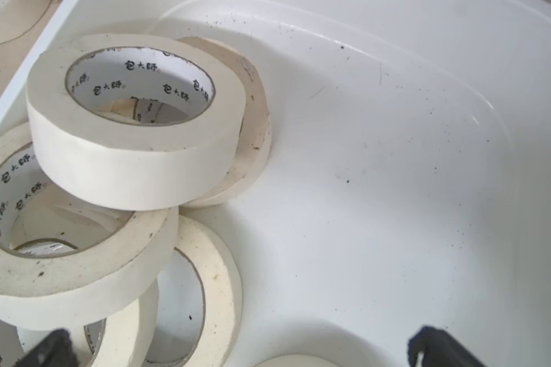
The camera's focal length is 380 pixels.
If we cropped this photo down to only its left half, would the topmost roll still be in it? yes
Hooking the large shallow white plastic tub at (442, 157) and towing it leftward across the picture would take it which way, toward the centre or away from the centre? toward the centre
To approach the topmost roll from its side facing toward the gripper, should you come in from the left or right, in the camera's view? right
